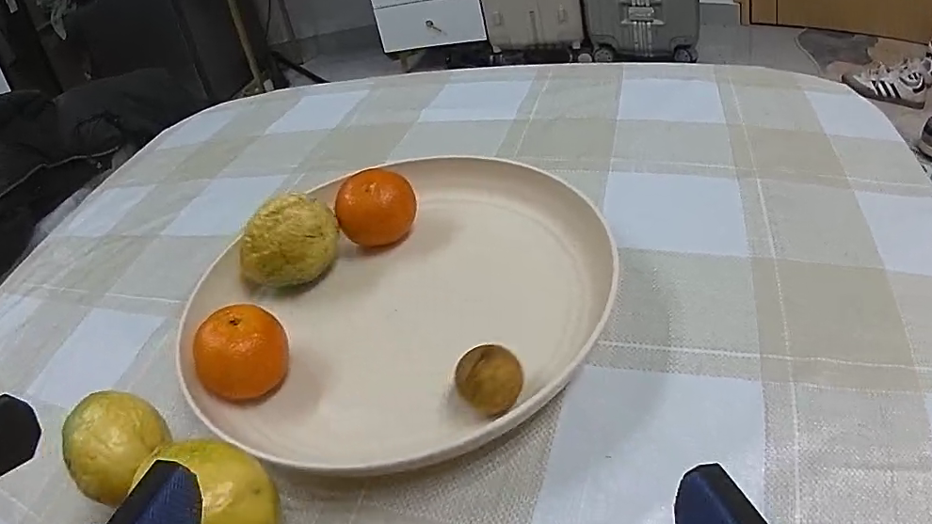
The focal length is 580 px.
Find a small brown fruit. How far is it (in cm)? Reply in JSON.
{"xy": [488, 378], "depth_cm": 20.8}
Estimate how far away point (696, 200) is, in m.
0.30
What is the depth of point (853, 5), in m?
2.17
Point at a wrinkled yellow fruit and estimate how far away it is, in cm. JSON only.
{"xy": [287, 239], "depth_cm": 27.5}
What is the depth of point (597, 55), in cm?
194.1
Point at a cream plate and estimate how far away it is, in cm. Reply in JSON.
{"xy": [563, 262], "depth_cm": 27.0}
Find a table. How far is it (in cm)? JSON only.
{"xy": [789, 319], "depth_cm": 22.2}
